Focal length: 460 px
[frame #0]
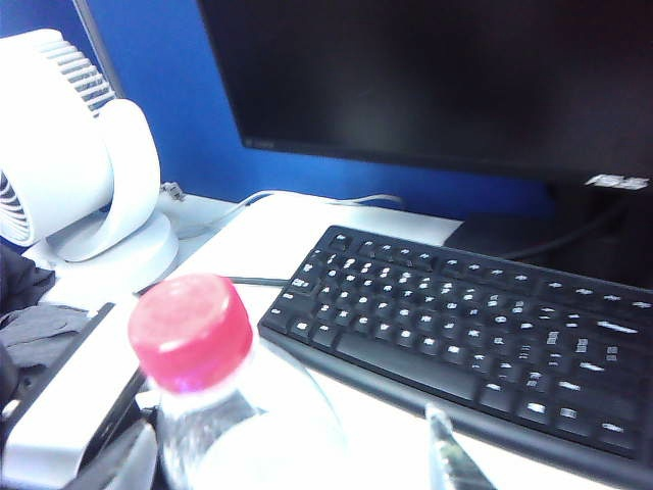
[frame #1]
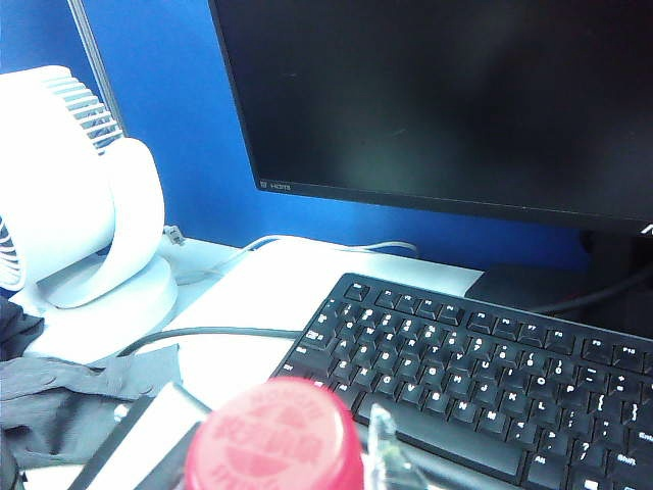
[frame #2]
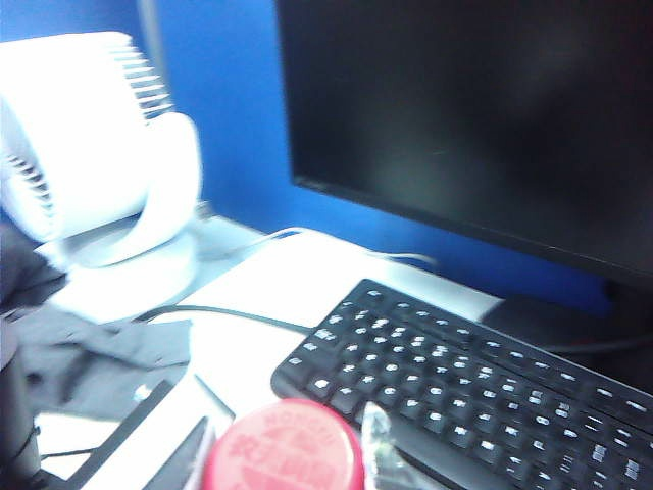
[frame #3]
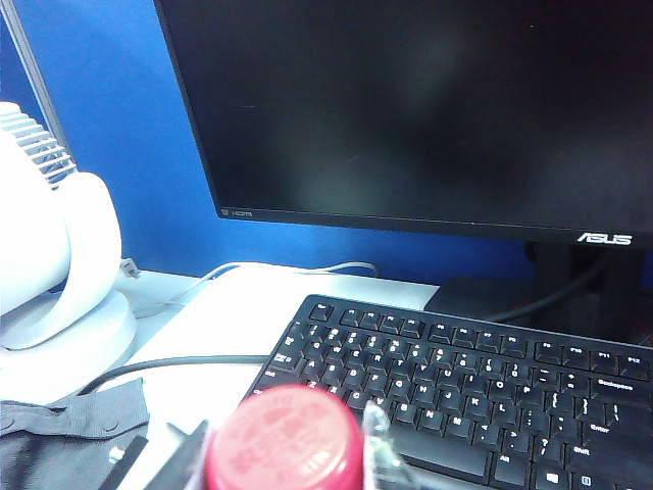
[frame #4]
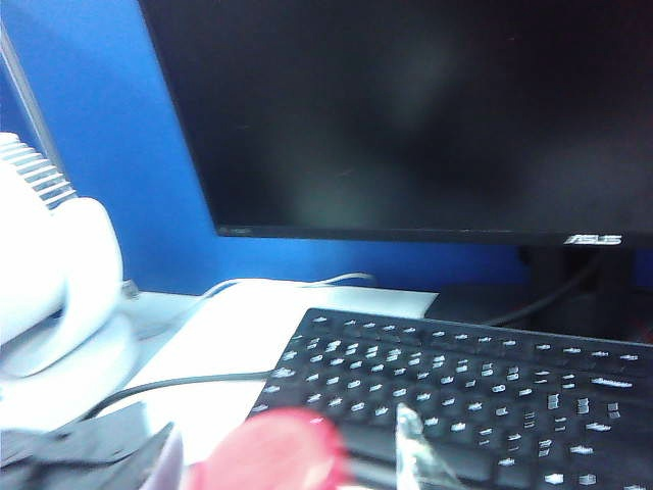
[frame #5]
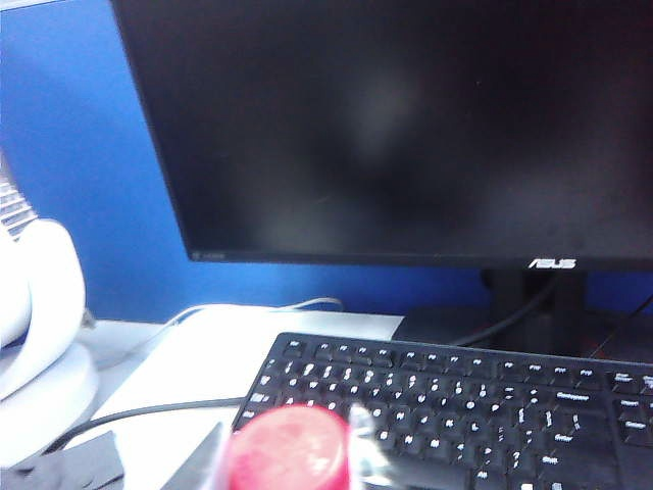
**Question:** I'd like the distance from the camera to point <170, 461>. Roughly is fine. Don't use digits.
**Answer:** three hundred ninety-two millimetres

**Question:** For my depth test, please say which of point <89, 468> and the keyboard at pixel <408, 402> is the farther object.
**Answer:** the keyboard at pixel <408, 402>

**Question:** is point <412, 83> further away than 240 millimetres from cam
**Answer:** yes

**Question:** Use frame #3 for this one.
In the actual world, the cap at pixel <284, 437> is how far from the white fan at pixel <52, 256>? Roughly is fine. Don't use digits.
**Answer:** four hundred forty-eight millimetres

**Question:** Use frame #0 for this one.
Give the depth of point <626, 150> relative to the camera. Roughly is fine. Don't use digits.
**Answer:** two hundred eighty millimetres

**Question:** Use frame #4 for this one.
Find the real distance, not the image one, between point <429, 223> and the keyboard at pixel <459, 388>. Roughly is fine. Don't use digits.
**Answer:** one hundred thirty-one millimetres

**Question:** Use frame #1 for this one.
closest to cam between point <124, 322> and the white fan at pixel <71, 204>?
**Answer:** the white fan at pixel <71, 204>

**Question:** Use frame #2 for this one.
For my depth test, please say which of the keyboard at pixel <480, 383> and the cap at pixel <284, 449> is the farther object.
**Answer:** the keyboard

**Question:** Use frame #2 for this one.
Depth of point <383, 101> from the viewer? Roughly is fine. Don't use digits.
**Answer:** three hundred thirty-six millimetres

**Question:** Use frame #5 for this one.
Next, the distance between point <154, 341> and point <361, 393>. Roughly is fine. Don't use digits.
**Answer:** three hundred sixty-nine millimetres

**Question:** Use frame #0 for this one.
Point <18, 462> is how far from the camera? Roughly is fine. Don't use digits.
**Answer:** one hundred forty-five millimetres

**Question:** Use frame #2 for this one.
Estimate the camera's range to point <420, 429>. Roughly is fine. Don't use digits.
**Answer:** three hundred thirty-one millimetres

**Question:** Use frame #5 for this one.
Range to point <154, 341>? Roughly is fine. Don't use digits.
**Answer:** six hundred forty-eight millimetres

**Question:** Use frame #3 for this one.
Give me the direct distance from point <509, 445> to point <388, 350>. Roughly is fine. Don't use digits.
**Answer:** one hundred eighteen millimetres

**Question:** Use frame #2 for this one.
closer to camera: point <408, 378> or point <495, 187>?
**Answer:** point <495, 187>

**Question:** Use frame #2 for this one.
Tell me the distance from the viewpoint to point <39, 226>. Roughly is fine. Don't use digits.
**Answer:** four hundred ninety-six millimetres

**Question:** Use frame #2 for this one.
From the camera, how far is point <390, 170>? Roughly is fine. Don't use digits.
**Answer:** three hundred fifty-nine millimetres

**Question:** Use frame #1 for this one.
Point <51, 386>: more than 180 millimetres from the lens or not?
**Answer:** yes

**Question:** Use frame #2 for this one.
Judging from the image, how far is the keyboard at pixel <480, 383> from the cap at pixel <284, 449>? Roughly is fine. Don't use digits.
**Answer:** three hundred four millimetres

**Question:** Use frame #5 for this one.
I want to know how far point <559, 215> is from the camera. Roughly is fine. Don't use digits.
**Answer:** three hundred twenty-three millimetres

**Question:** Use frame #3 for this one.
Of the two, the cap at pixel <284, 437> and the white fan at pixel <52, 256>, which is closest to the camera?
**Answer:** the cap

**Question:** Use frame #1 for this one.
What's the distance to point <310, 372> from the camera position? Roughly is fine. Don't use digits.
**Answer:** three hundred seventy-five millimetres

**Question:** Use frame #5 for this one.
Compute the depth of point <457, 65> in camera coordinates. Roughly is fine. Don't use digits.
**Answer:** two hundred ninety-seven millimetres

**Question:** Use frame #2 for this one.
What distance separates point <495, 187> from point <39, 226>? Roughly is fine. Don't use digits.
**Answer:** four hundred sixty millimetres

